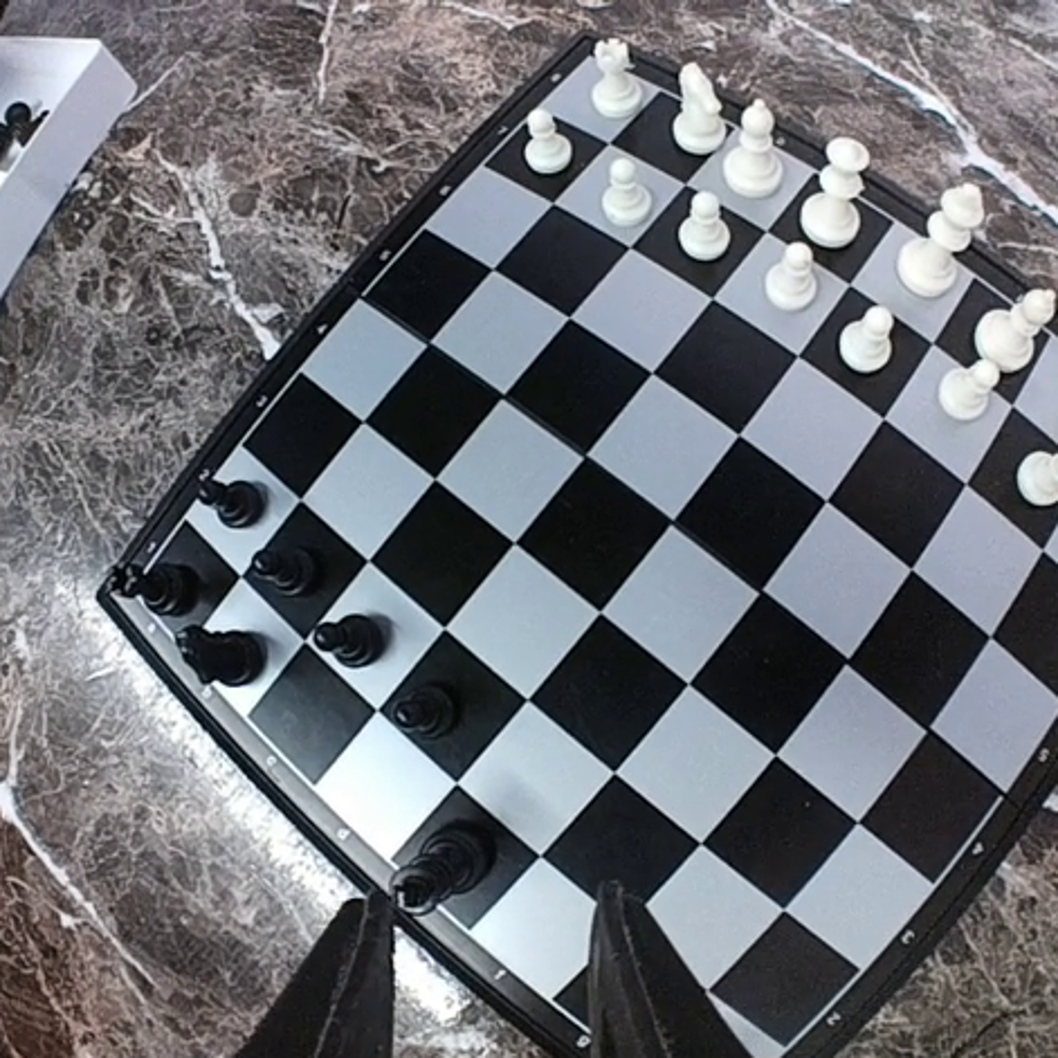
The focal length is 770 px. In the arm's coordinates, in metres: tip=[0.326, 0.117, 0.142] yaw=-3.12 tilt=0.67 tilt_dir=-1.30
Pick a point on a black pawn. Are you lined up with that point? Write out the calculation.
Black pawn: pixel (353, 639)
Going straight down, the gripper lands at: (573, 810)
Offset right in the picture ≈ -0.061 m
Offset up in the picture ≈ 0.049 m
Picture right, in the arm's axes = (cos(yaw), sin(yaw)) = (cos(-3.12), sin(-3.12)) = (-1.000, -0.022)
Picture up, in the arm's axes = (-sin(yaw), cos(yaw)) = (0.022, -1.000)
Move = offset right * picture right + offset up * picture up = -0.061 * (-1.000, -0.022) + 0.049 * (0.022, -1.000) = (0.062, -0.048) m
New position = tip + move = (0.326, 0.117) + (0.062, -0.048) = (0.388, 0.069) m
Length of the move = sqrt(0.062^2 + (-0.048)^2) = 0.078 m
Lined up (within 0.02 m)? 0.078 >= 0.02, so no
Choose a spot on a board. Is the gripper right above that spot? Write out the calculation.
Board: pixel (616, 504)
Going straight down, the gripper lands at: (573, 810)
Offset right in the picture ≈ 0.014 m
Offset up in the picture ≈ 0.086 m
Picture right, in the arm's axes = (cos(yaw), sin(yaw)) = (cos(-3.12), sin(-3.12)) = (-1.000, -0.022)
Picture up, in the arm's axes = (-sin(yaw), cos(yaw)) = (0.022, -1.000)
Move = offset right * picture right + offset up * picture up = 0.014 * (-1.000, -0.022) + 0.086 * (0.022, -1.000) = (-0.012, -0.086) m
New position = tip + move = (0.326, 0.117) + (-0.012, -0.086) = (0.314, 0.031) m
Length of the move = sqrt((-0.012)^2 + (-0.086)^2) = 0.087 m
Lined up (within 0.02 m)? 0.087 >= 0.02, so no
